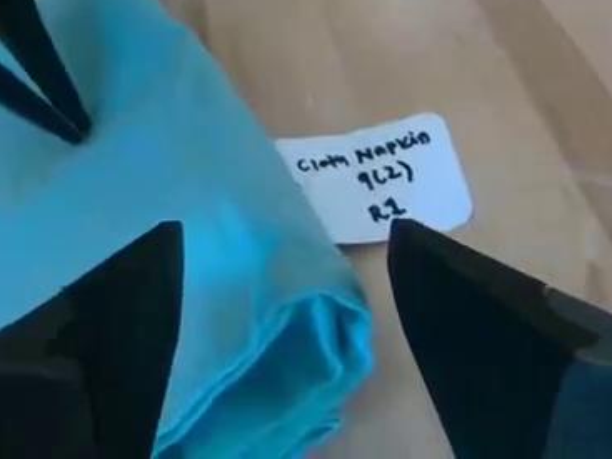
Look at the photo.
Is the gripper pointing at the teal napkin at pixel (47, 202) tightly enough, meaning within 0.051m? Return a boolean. false
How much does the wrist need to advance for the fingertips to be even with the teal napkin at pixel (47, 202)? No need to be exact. 8cm forward.
